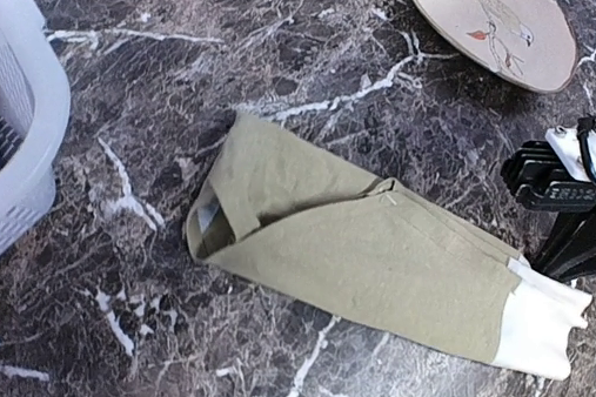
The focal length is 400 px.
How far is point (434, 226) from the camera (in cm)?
25.5
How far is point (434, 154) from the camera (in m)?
0.275
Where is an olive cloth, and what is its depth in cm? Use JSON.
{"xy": [287, 216], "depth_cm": 23.2}
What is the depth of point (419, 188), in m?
0.264
